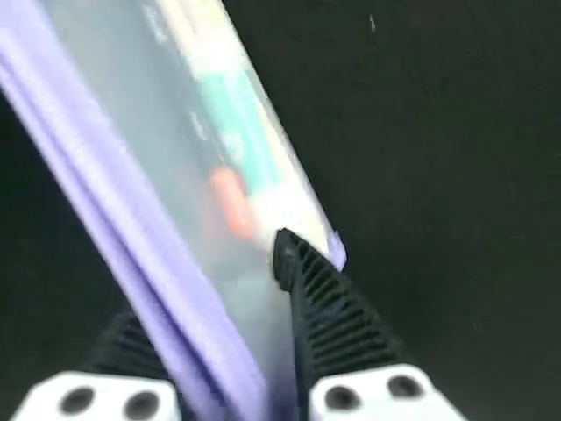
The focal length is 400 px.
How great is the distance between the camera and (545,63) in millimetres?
221

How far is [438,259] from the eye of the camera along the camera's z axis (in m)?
0.244

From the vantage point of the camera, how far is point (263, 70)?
19.7cm

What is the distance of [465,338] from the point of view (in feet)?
0.863

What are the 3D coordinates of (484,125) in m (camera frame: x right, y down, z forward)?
(0.118, -0.045, 0.225)

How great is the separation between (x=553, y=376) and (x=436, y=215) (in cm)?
16.5

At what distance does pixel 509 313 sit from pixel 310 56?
0.209 m

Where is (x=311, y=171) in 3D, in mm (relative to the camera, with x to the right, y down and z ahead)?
(20, -19, 216)

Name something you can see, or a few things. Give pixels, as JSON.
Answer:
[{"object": "pouch", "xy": [175, 158]}]

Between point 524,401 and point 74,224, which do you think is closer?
point 74,224

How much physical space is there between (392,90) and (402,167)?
1.69 inches

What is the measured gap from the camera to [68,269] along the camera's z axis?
206mm

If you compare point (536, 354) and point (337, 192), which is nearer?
point (337, 192)

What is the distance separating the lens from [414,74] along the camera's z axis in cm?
21.1

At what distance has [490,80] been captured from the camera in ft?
0.718

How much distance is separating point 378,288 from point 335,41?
0.469 feet

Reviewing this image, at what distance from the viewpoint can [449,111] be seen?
0.722 ft

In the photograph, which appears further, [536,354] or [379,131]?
[536,354]
